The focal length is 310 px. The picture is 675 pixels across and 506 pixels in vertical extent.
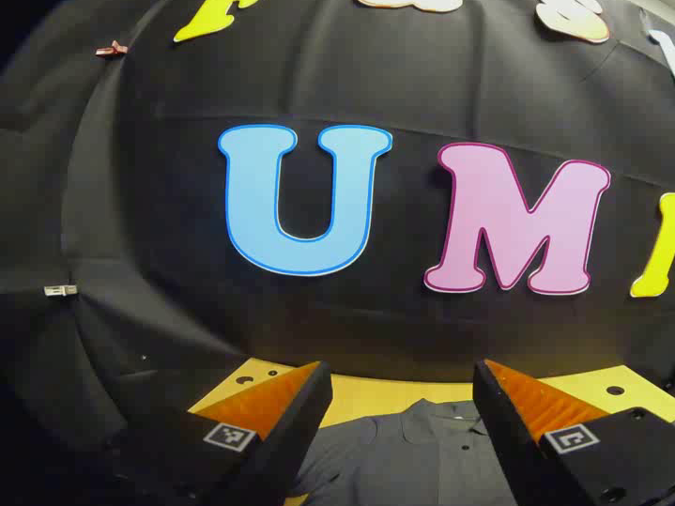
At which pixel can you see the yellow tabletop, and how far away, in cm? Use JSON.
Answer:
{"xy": [388, 395], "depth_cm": 62.7}

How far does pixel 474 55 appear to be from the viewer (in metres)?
0.405

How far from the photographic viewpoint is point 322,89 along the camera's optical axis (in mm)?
488

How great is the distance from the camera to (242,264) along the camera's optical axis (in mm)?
617

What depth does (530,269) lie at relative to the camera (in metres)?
0.483

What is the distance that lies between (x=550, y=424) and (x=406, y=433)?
0.546 metres

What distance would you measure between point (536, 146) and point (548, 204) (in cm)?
12.4

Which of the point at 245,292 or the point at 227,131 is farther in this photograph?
the point at 245,292

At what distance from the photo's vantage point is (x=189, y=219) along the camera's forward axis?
2.002ft

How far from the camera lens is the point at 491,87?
41.5 cm

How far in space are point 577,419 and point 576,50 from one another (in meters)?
0.704

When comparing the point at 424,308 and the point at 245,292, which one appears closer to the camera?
the point at 424,308

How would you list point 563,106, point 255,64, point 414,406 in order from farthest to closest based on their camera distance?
point 414,406
point 255,64
point 563,106

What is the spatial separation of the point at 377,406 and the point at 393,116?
0.674 metres

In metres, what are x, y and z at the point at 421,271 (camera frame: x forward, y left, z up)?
(0.541, -0.154, -0.041)

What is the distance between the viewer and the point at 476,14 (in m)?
0.373

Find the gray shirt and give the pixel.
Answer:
(415, 480)

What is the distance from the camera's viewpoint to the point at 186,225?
617mm

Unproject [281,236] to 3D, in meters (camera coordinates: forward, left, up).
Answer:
(0.571, 0.109, 0.035)
